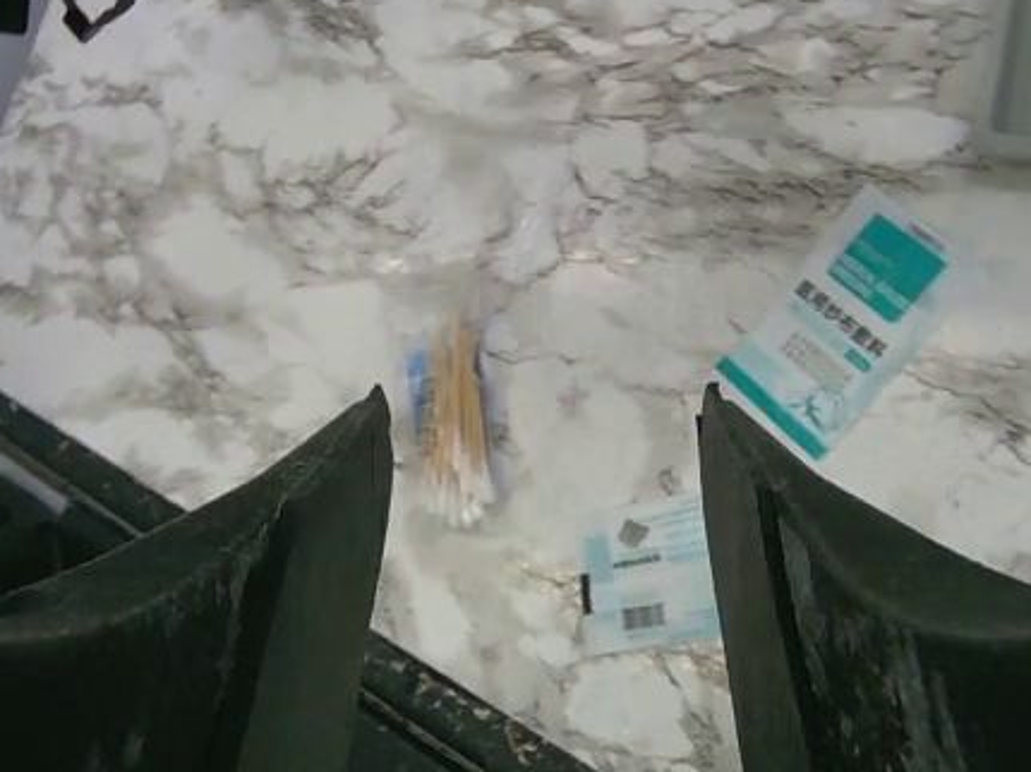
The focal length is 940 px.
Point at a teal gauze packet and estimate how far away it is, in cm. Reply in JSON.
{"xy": [859, 305], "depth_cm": 37.7}
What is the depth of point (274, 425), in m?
0.52
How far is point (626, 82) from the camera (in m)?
0.46
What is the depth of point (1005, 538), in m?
0.34
